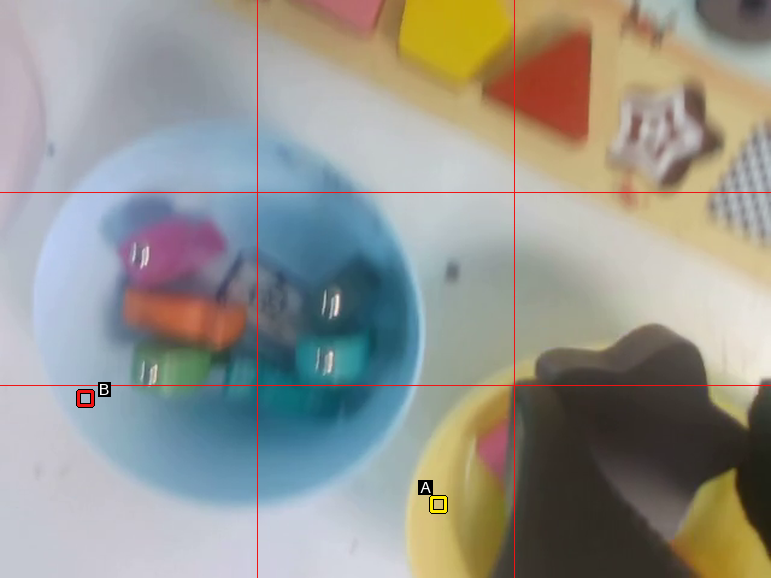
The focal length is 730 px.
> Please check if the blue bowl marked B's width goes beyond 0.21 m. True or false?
False
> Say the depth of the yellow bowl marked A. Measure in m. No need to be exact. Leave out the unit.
0.24
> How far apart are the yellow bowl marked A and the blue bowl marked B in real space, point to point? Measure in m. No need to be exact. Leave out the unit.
0.12
